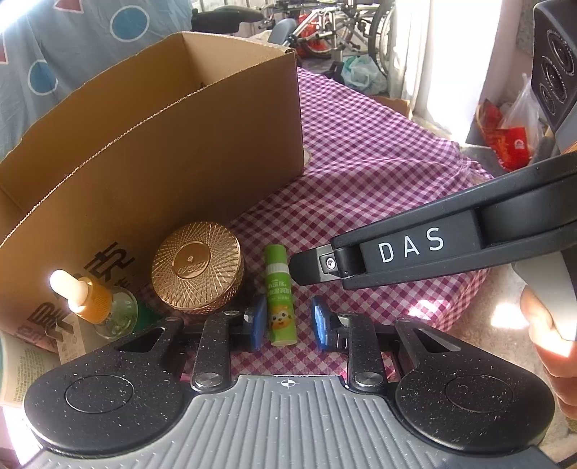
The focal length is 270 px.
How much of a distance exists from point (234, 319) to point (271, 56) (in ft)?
0.523

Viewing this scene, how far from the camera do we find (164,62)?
239 mm

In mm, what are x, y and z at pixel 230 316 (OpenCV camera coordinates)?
(-23, 31, 100)

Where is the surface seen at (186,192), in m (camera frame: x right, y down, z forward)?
(-0.064, -0.028, 0.156)

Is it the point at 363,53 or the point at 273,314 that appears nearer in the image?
the point at 273,314

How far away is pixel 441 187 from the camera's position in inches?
7.94

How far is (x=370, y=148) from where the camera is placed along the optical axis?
0.235 metres

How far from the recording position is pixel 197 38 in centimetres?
20.7

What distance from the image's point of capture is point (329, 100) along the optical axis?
28.8 cm

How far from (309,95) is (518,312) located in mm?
319

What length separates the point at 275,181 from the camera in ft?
0.678

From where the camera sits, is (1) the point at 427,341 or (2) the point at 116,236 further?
(2) the point at 116,236

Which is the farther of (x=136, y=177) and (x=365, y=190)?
(x=365, y=190)

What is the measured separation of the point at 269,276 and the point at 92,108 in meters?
0.274

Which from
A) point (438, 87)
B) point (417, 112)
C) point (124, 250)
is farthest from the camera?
point (417, 112)

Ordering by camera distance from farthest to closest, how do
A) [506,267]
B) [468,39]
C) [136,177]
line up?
[468,39]
[506,267]
[136,177]

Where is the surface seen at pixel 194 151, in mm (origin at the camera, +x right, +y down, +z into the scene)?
(-54, -48, 141)

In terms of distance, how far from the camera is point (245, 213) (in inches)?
8.13

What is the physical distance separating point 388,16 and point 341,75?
0.366m

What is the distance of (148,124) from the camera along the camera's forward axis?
11.0cm

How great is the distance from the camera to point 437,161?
21.9 cm

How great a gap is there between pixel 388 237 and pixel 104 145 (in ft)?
1.083
